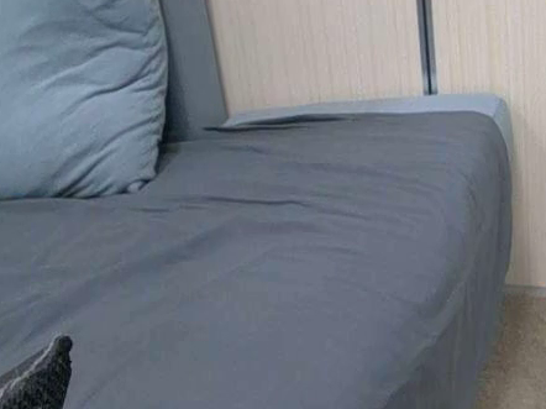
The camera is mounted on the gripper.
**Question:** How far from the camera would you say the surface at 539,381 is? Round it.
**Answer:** 36in

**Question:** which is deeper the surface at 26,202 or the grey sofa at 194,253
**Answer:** the surface at 26,202

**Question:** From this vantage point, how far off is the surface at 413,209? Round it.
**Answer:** 29in

